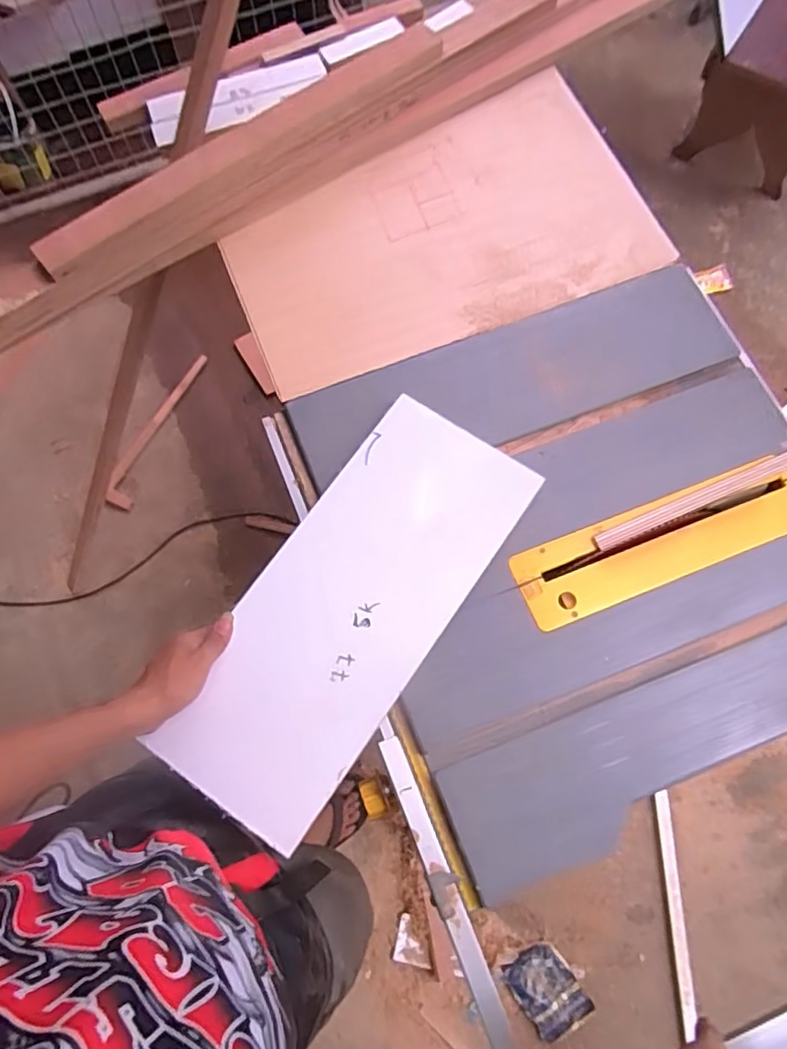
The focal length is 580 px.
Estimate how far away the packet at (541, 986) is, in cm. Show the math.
Opposite edges: (520, 950), (573, 1030)
Real size: about 21.8 cm
Apparent size = sqrt((573 - 520)^2 + (1030 - 950)^2) = 96 px
Distance from the camera = focal length * real size / apparent size = 580 * 21.8 / 96 = 131.7 cm
